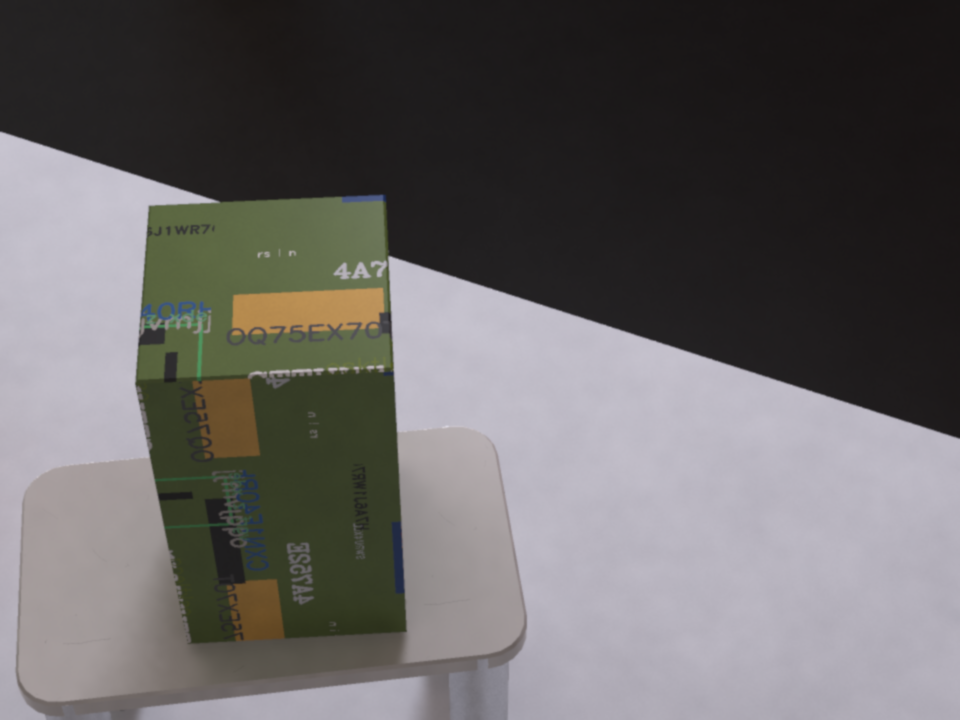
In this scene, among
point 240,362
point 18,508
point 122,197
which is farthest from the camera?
point 122,197

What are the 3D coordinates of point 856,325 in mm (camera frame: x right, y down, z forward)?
(395, -36, 1979)

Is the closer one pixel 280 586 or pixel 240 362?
pixel 240 362

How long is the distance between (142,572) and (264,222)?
139mm

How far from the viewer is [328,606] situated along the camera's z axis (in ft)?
1.943

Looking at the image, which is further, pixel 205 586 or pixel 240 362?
pixel 205 586

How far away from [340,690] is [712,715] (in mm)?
146

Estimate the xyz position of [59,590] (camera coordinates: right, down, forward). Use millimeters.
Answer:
(-138, 75, 617)

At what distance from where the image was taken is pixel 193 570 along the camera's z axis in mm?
574

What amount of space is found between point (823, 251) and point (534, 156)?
34.8 cm

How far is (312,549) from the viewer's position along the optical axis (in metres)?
0.570

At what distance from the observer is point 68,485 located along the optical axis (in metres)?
0.647

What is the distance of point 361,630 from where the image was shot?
603mm

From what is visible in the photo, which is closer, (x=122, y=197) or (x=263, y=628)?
(x=263, y=628)

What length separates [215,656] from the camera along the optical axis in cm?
60.0

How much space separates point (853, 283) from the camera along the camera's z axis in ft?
6.629

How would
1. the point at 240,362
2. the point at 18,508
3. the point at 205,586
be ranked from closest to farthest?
the point at 240,362
the point at 205,586
the point at 18,508

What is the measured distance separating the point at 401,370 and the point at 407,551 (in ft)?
0.772

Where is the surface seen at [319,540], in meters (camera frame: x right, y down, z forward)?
(-0.048, 0.054, 0.567)

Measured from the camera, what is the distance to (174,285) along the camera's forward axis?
1.753 ft

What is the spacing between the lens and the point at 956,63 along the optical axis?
89.44 inches

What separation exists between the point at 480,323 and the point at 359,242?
332mm

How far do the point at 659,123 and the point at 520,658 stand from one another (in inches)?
59.48
